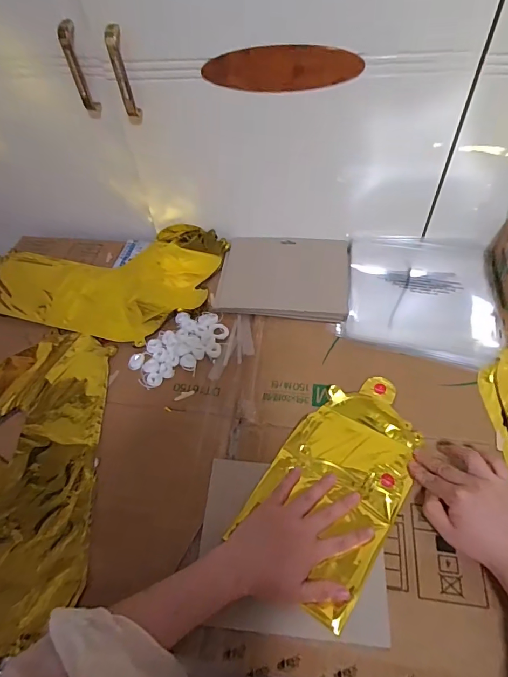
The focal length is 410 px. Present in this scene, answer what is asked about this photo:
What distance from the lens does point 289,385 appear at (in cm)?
55.5

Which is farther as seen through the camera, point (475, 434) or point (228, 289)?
point (228, 289)

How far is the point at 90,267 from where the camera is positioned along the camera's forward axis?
0.714 metres

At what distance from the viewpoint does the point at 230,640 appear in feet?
1.296

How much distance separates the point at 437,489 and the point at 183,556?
280 millimetres

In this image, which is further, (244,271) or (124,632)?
(244,271)

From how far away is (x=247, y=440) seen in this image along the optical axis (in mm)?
510

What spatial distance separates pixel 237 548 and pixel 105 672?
5.65 inches

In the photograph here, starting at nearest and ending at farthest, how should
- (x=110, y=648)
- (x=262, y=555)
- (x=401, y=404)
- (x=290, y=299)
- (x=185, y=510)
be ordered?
1. (x=110, y=648)
2. (x=262, y=555)
3. (x=185, y=510)
4. (x=401, y=404)
5. (x=290, y=299)

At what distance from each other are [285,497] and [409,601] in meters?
0.154

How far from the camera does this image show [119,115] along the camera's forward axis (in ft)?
1.924

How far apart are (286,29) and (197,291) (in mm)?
387

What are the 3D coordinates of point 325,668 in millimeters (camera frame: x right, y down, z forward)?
(67, 306, 381)

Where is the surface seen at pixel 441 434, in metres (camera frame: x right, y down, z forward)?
(0.230, 0.118, 0.505)

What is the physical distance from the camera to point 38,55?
849 mm

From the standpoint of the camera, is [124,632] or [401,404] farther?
[401,404]

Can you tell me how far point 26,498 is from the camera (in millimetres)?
483

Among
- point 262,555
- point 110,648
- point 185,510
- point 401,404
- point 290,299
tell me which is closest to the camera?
point 110,648

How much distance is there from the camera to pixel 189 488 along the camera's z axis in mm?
474

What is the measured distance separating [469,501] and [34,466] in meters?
0.491

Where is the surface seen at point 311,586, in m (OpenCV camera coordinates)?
(0.057, 0.245, 0.405)

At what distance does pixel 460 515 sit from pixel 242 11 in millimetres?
661

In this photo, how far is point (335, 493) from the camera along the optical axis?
466mm
